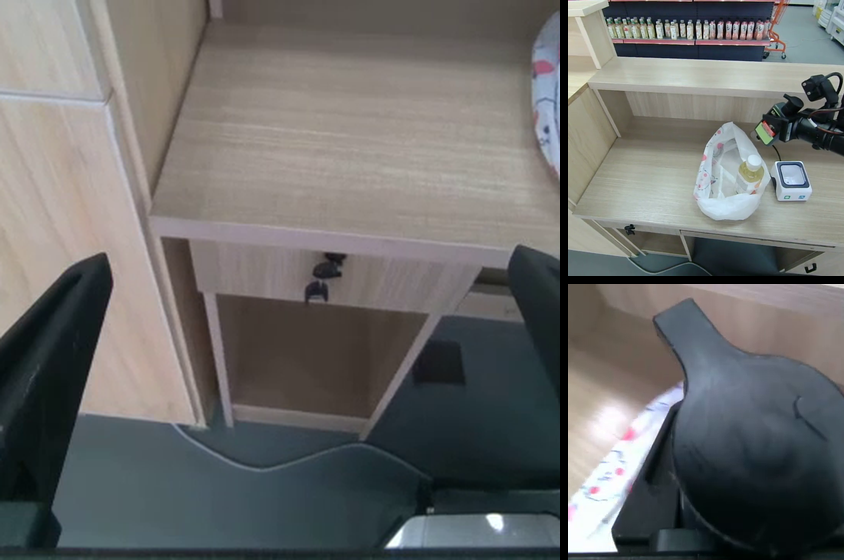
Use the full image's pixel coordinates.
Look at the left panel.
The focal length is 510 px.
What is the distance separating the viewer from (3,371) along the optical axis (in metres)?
0.09

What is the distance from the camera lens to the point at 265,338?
103.9cm

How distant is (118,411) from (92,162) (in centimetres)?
66.9

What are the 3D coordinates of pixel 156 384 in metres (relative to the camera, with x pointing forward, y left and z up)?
(0.828, 0.202, -0.172)

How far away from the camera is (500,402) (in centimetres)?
113.4

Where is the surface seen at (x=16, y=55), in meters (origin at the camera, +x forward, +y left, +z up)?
(0.343, 0.179, 0.153)

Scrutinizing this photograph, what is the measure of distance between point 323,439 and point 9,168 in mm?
835

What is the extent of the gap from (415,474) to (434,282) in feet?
2.15

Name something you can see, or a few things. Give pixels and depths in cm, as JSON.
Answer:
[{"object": "key", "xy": [318, 287], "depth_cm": 50.6}]

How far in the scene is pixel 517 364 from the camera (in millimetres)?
1187

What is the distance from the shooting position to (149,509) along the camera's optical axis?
980 mm

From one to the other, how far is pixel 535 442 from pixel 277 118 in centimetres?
92.3

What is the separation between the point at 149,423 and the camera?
1077mm

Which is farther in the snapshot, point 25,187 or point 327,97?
point 327,97

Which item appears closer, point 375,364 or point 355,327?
point 375,364

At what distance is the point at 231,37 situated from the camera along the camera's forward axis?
613 mm

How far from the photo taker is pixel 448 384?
114.5 centimetres

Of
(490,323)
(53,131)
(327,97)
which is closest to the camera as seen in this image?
(53,131)
